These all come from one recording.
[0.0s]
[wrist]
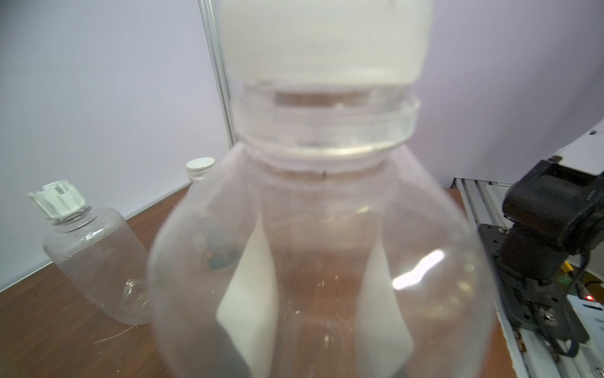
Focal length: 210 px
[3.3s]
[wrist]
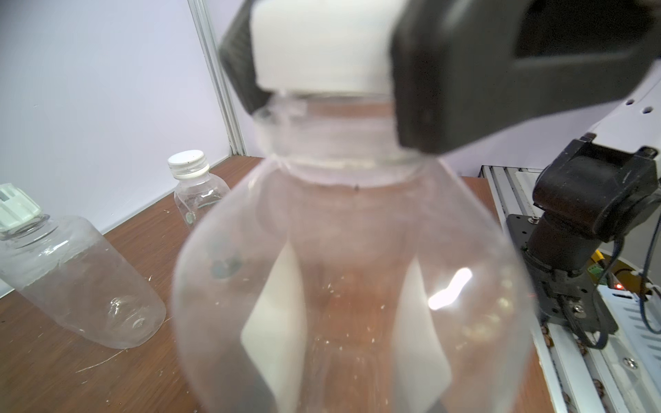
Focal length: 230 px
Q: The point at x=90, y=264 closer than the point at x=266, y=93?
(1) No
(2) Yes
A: 1
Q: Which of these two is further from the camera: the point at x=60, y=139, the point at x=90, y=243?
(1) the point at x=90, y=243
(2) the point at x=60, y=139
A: 2
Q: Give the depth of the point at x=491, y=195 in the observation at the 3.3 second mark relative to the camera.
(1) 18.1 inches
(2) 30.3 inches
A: 1
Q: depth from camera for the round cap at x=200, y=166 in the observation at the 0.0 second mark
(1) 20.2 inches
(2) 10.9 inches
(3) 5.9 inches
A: 2
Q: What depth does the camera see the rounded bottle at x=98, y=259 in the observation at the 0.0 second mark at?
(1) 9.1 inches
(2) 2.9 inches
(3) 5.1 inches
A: 1
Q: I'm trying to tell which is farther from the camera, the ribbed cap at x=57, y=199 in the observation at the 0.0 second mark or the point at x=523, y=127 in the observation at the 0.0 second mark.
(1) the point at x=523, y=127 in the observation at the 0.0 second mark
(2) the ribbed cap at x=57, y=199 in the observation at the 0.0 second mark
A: 1
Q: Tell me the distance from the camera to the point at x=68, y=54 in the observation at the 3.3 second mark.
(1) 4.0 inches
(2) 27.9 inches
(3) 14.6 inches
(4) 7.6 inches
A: 3
